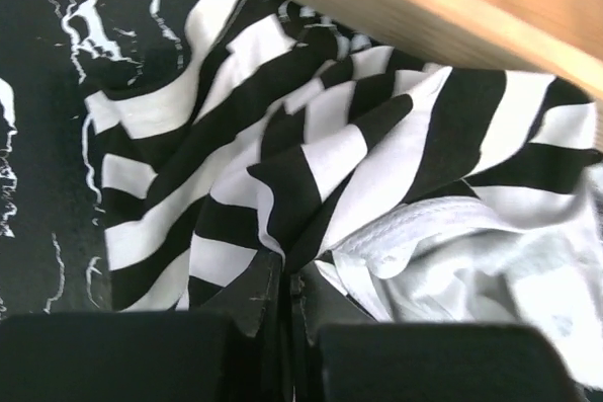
<question>How far would my fingertips travel in a straight line to get to the striped cloth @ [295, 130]?
(A) 9cm (B) 20cm (C) 13cm (D) 6cm</question>
<answer>D</answer>
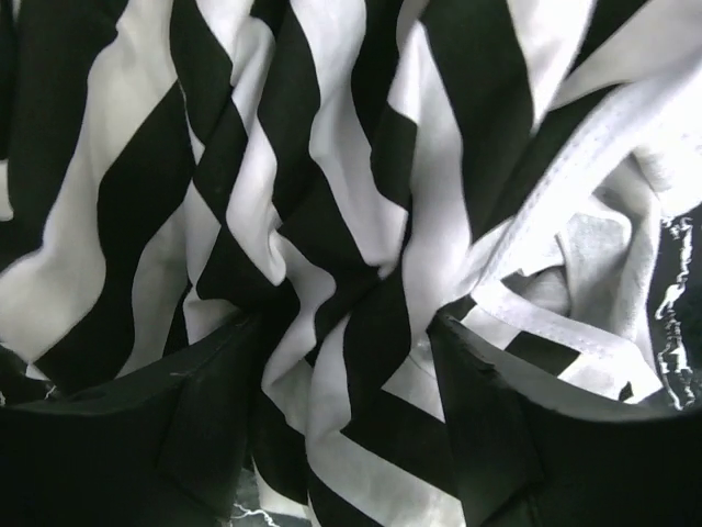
<question>How far would my fingertips travel in a straight line to get to the striped cloth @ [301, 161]?
(A) 3cm (B) 12cm (C) 6cm (D) 25cm</question>
<answer>C</answer>
